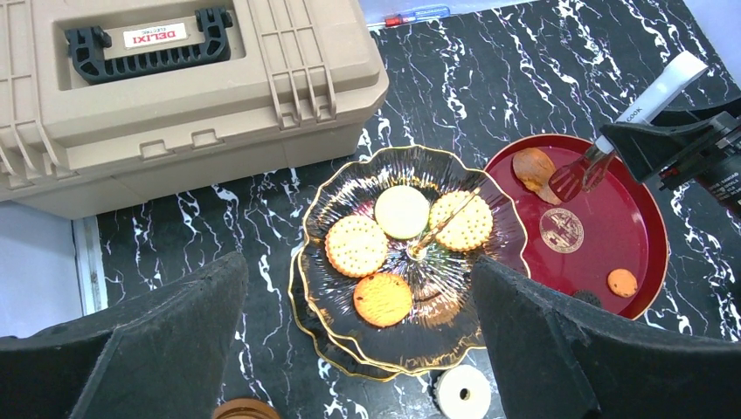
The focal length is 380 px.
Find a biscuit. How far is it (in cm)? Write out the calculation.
Position in the image: (382, 296)
Opposite edges: (353, 300), (412, 300)
Span in the image = 412 - 353 = 59 px
Real span ≈ 4.4 cm
Depth = focal length * real span / span in the image = 380 * 4.4 / 59 = 28.3 cm
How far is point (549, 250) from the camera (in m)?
0.562
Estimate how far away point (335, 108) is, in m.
0.384
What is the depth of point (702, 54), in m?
0.704
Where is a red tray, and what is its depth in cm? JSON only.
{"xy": [595, 235], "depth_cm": 57.6}
